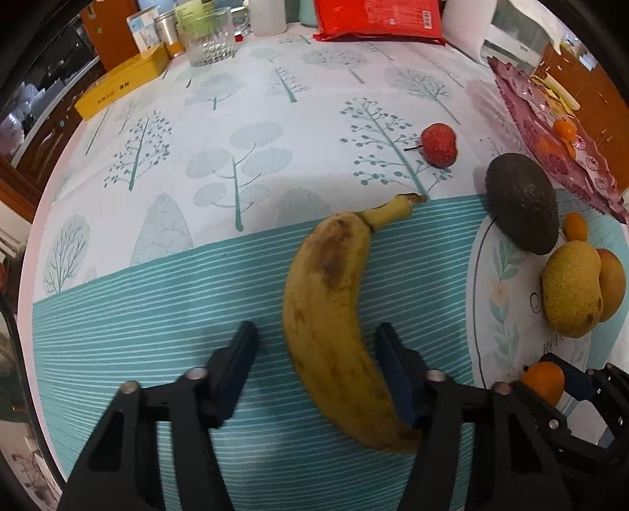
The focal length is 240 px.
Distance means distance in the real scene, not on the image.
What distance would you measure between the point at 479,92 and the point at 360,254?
0.358 metres

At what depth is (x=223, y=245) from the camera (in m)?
0.141

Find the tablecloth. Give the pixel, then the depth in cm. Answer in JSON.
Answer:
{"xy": [165, 338], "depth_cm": 12.2}

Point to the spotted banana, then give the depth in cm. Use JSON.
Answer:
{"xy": [330, 315], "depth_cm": 9.8}

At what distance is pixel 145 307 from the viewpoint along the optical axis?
12.7 cm

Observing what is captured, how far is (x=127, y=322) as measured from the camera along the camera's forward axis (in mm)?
124

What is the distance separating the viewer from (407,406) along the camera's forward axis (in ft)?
0.217

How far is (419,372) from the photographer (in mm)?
75

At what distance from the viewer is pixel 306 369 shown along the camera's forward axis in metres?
0.094

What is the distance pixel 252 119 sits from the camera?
18.0cm

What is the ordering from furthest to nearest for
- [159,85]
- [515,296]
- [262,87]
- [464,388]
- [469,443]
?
[159,85] → [262,87] → [515,296] → [469,443] → [464,388]

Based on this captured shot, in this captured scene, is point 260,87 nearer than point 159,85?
Yes

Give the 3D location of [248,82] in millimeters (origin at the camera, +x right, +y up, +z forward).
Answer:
(-72, 205, 206)

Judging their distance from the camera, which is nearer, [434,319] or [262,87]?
[434,319]

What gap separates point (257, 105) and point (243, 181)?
0.321ft

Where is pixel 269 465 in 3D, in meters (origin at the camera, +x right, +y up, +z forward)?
(-0.025, -0.111, 0.099)

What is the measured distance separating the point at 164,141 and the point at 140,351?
0.187m

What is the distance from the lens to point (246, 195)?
153 millimetres

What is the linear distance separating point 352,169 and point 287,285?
9.9 centimetres
